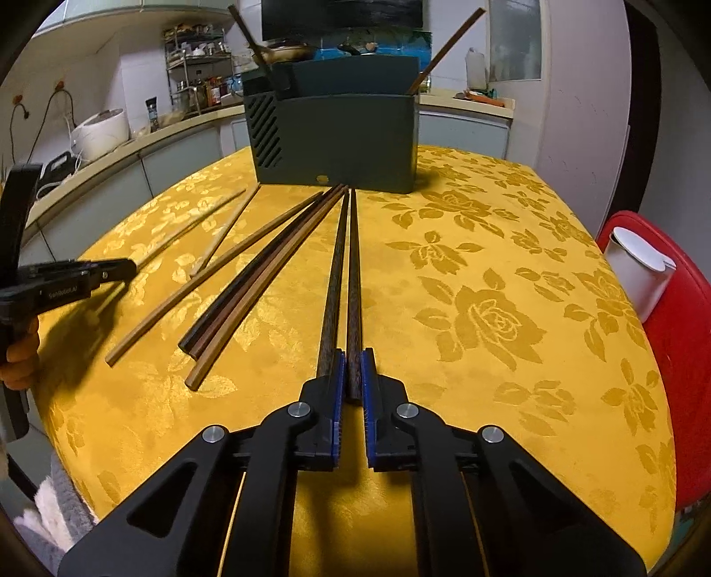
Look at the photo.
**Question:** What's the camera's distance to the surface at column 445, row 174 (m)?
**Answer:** Roughly 0.349m from the viewpoint.

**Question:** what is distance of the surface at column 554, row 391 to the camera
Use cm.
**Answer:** Estimated at 11.2cm.

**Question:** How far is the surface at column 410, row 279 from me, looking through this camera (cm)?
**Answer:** 18.3cm or so.

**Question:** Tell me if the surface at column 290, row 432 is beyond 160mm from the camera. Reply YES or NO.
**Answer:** NO

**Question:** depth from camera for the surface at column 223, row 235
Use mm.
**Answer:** The camera is 238mm from the surface at column 223, row 235.

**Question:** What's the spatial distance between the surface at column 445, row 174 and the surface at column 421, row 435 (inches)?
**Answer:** About 14.6in apart.

